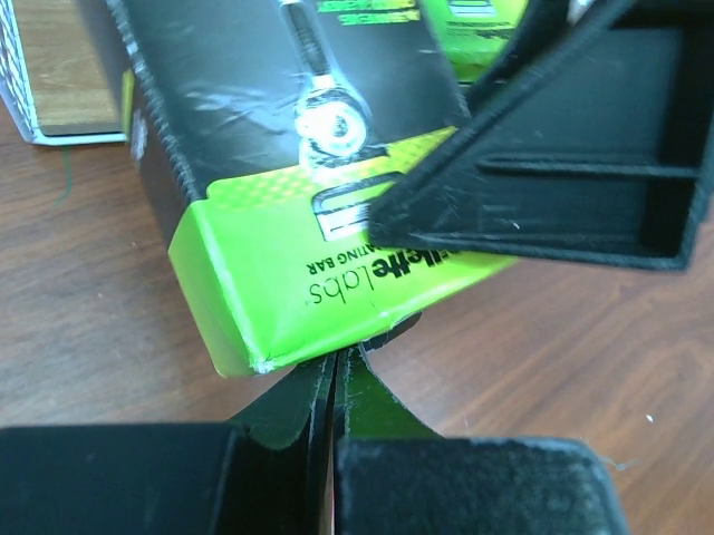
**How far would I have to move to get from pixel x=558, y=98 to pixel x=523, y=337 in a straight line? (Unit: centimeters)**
21.4 cm.

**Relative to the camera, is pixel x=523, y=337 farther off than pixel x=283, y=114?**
Yes.

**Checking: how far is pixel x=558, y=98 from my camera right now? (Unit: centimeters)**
10.8 cm.

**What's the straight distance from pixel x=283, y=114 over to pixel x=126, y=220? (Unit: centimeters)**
14.0 cm.

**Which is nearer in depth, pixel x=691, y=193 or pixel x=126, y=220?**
Pixel x=691, y=193.

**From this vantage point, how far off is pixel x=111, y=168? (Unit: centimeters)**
22.0 cm.

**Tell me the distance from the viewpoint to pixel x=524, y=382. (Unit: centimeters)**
28.4 cm.

